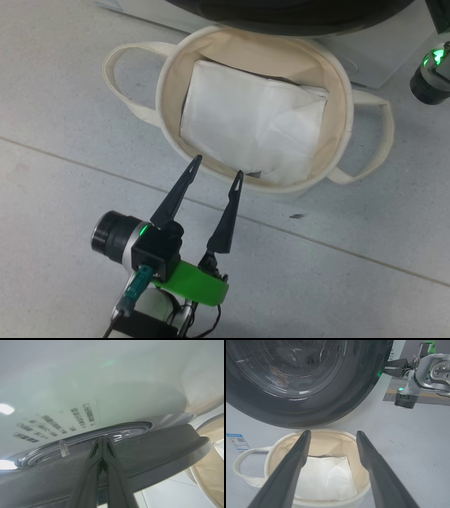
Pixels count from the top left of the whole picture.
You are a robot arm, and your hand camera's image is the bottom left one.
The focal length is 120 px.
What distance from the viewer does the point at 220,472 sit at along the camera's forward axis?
0.36 m

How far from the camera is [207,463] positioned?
0.37 metres

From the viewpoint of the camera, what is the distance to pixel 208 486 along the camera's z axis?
0.34 m

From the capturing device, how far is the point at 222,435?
0.34m

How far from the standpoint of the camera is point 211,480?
0.35 m

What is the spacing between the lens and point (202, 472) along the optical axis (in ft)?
1.19
